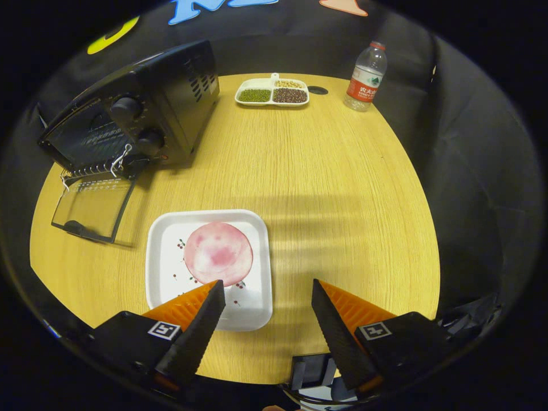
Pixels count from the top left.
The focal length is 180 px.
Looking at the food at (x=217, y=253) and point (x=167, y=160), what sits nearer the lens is the food at (x=217, y=253).
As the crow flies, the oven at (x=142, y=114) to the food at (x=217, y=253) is 20.3 cm.
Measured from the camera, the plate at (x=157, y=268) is 17.5 cm away.
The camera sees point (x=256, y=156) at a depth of 26.2 cm.
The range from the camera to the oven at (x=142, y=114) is 14.0 cm.
